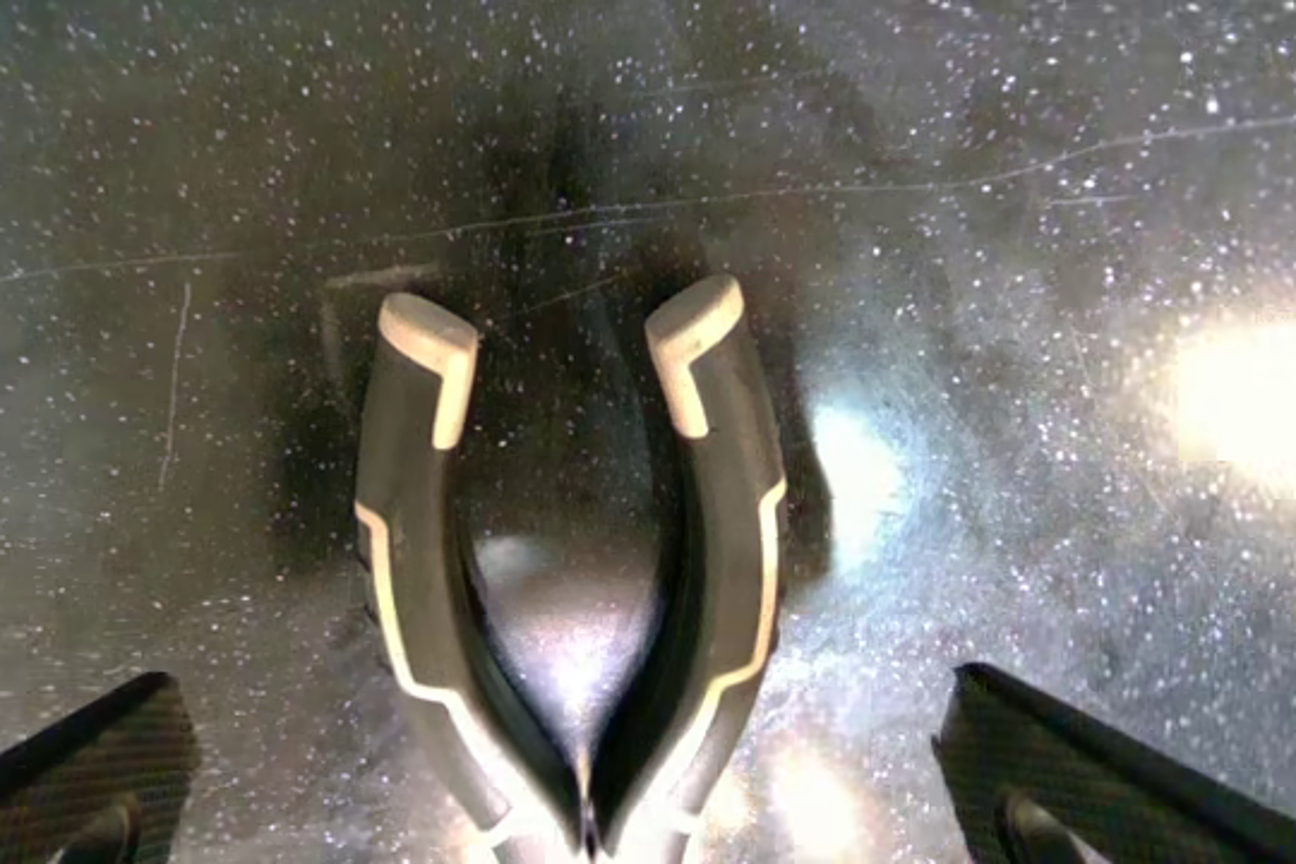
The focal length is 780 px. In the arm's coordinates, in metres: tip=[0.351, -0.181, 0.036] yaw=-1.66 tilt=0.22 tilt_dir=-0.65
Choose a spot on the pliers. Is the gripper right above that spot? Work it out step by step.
Pliers: pixel (615, 817)
Where the gripper would land: (541, 627)
Offset right in the image ≈ 0.010 m
Offset up in the image ≈ -0.025 m
Image right, in the arm's axes = (cos(yaw), sin(yaw)) = (cos(-1.66), sin(-1.66)) = (-0.089, -0.996)
Image up, in the arm's axes = (-sin(yaw), cos(yaw)) = (0.996, -0.089)
Move = offset right * image right + offset up * image up = 0.010 * (-0.089, -0.996) + (-0.025) * (0.996, -0.089) = (-0.026, -0.008) m
Goal = tip + move = (0.351, -0.181) + (-0.026, -0.008) = (0.325, -0.189) m
Distance to move = sqrt((-0.026)^2 + (-0.008)^2) = 0.027 m
Lined up (within 0.02 m)? 0.027 >= 0.02, so no
